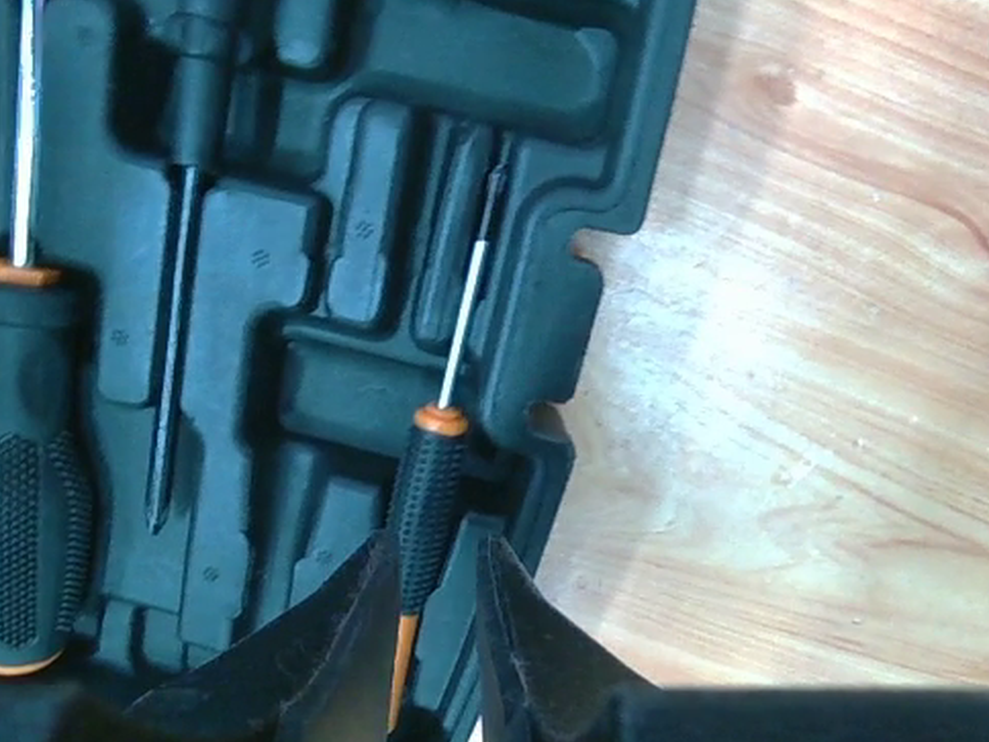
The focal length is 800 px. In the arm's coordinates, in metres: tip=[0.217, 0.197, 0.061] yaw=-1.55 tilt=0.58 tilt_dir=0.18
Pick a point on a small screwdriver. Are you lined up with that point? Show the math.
Small screwdriver: at (424, 501)
Spot straight below the gripper: (446, 524)
Error right in the picture ~ -0.005 m
Error up in the picture ~ 0.005 m
Picture right, in the arm's axes = (cos(yaw), sin(yaw)) = (cos(-1.55), sin(-1.55)) = (0.021, -1.000)
Picture up, in the arm's axes = (-sin(yaw), cos(yaw)) = (1.000, 0.021)
Move = error right * picture right + error up * picture up = -0.005 * (0.021, -1.000) + 0.005 * (1.000, 0.021) = (0.005, 0.005) m
Goal = tip + move = (0.217, 0.197) + (0.005, 0.005) = (0.222, 0.202) m
Distance to move = sqrt(0.005**2 + 0.005**2) = 0.007 m
Lined up (within 0.02 m)? 0.007 < 0.02, so yes
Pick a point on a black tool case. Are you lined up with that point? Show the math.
Black tool case: at (387, 78)
Spot straight below the gripper: (446, 524)
Error right in the picture ~ -0.013 m
Error up in the picture ~ 0.086 m
Picture right, in the arm's axes = (cos(yaw), sin(yaw)) = (cos(-1.55), sin(-1.55)) = (0.021, -1.000)
Picture up, in the arm's axes = (-sin(yaw), cos(yaw)) = (1.000, 0.021)
Move = error right * picture right + error up * picture up = -0.013 * (0.021, -1.000) + 0.086 * (1.000, 0.021) = (0.086, 0.015) m
Goal = tip + move = (0.217, 0.197) + (0.086, 0.015) = (0.303, 0.212) m
Distance to move = sqrt(0.086**2 + 0.015**2) = 0.087 m
Lined up (within 0.02 m)? 0.087 >= 0.02, so no
